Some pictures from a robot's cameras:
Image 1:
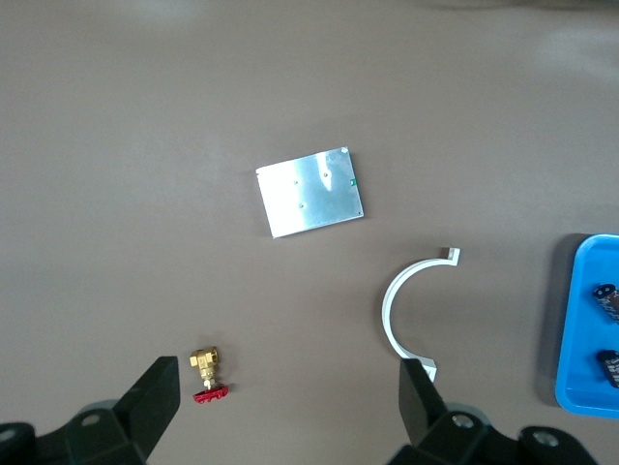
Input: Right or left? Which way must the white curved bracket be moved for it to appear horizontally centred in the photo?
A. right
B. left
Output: B. left
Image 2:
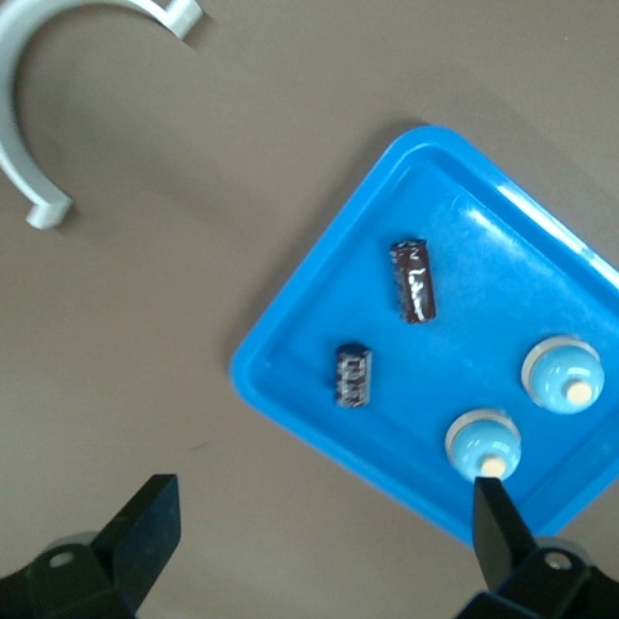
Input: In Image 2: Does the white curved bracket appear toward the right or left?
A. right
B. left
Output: B. left
